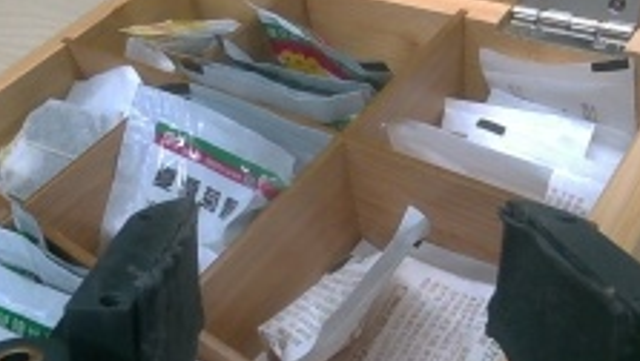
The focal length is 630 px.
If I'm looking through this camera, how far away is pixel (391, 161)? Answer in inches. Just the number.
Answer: 6.8
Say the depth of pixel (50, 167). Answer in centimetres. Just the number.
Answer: 21.8
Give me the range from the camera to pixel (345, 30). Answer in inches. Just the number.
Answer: 9.7
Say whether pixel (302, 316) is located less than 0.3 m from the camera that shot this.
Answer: yes
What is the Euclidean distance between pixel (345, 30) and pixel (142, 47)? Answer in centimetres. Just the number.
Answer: 8.3
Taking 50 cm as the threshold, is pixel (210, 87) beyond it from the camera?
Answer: no
